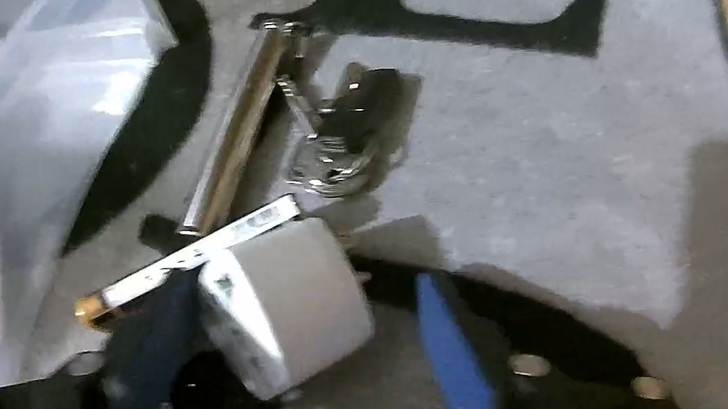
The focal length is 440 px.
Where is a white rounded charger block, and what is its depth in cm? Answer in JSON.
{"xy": [286, 304], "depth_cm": 9.6}
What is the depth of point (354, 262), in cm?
13.5
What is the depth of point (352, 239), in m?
0.140
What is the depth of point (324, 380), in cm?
11.8
